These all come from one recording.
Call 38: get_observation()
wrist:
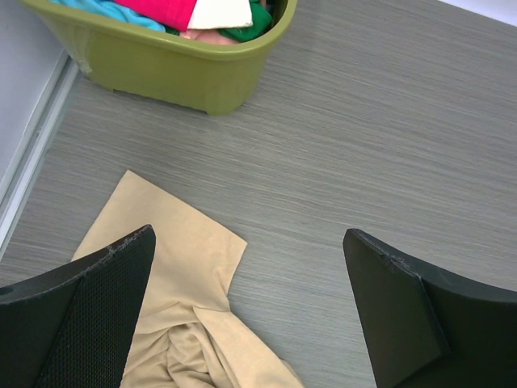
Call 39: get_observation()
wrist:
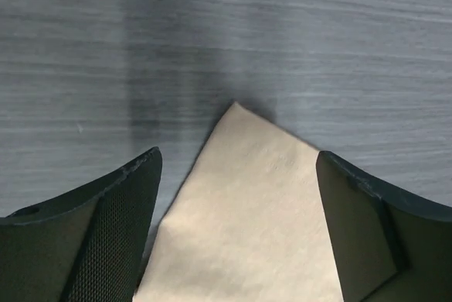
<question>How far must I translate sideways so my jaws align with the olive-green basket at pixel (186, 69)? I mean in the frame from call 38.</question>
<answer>68 mm to the left</answer>
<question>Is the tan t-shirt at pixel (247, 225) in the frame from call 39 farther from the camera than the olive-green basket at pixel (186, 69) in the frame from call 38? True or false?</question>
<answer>false</answer>
